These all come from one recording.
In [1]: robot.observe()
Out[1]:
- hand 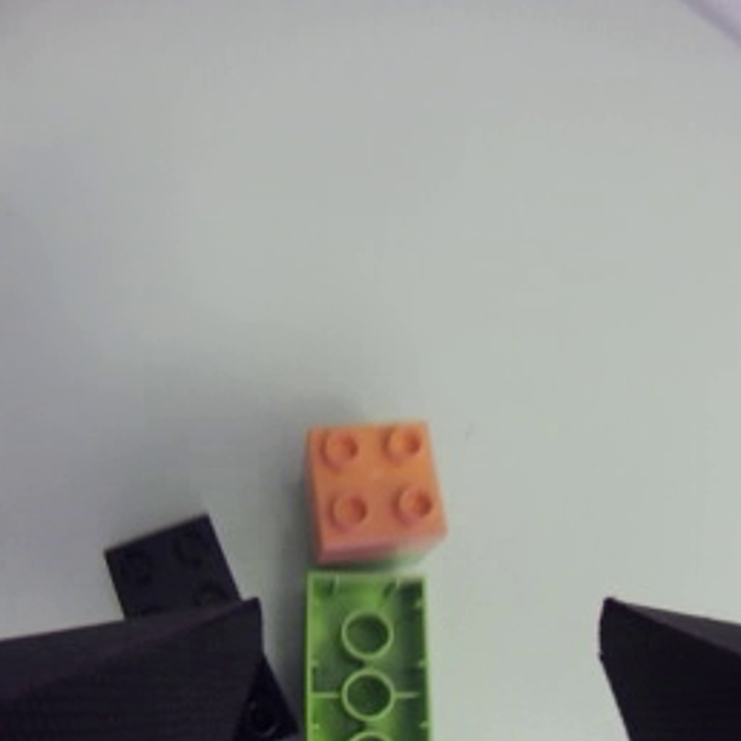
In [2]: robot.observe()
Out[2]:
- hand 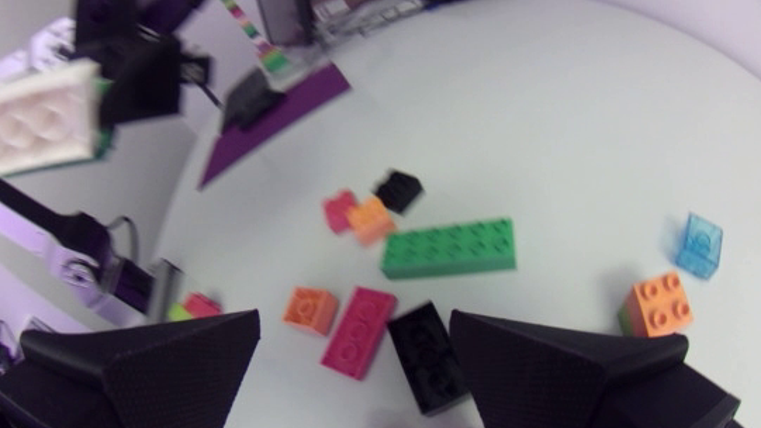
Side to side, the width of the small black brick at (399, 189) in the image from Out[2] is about 3.5 cm.
